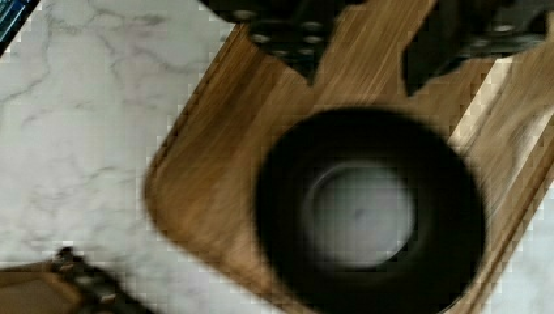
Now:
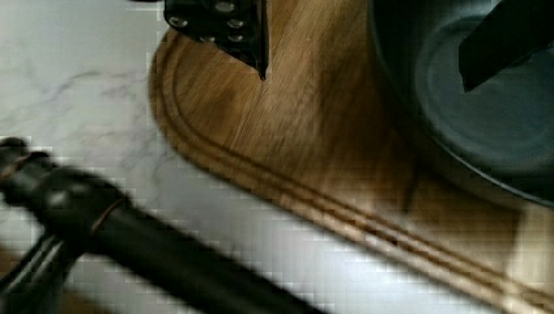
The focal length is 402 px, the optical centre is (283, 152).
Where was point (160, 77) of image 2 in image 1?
[150, 182]
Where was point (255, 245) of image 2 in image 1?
[200, 291]
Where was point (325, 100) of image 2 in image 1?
[250, 207]
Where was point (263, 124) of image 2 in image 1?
[210, 220]
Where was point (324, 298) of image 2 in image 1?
out of view
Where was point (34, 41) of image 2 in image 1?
[76, 140]
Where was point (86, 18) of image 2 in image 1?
[109, 126]
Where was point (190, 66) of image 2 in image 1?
[169, 176]
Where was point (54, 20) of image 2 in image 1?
[88, 125]
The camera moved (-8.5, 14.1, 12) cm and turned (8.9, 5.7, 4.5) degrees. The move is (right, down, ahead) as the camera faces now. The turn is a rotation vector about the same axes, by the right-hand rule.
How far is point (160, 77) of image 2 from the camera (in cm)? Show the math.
Match in image 1: (150, 182)
Lens distortion: small
With the camera's turn undone = (150, 182) rotated by (-8.9, -5.7, -4.5) degrees = (105, 261)
Parallax in y = 261 - 77 = 184 px
Pixels from centre = 261 - 152 = 109 px
Depth = (focal length * move down - pixels from centre * move ahead) / parallax = (402 * 14.1 - 109 * 12) / 184 = (5668.2 - 1308) / 184 = 4360.2 / 184 = 23.7 cm
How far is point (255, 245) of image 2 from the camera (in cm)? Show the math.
Match in image 1: (200, 291)
Lens distortion: small
With the camera's turn undone = (200, 291) rotated by (-8.9, -5.7, -4.5) degrees = (165, 379)
Parallax in y = 379 - 245 = 134 px
Pixels from centre = 379 - 152 = 227 px
Depth = (focal length * move down - pixels from centre * move ahead) / parallax = (402 * 14.1 - 227 * 12) / 134 = (5668.2 - 2724) / 134 = 2944.2 / 134 = 22.0 cm
